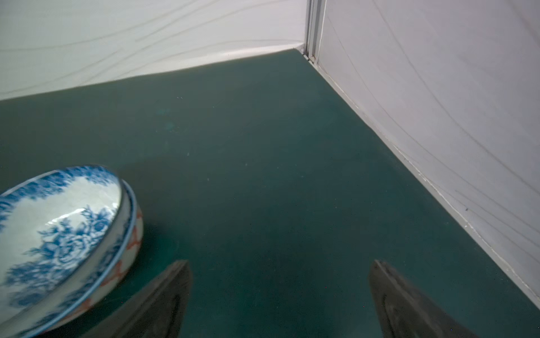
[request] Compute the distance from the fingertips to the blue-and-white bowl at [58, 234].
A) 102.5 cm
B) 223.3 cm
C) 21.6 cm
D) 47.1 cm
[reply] C
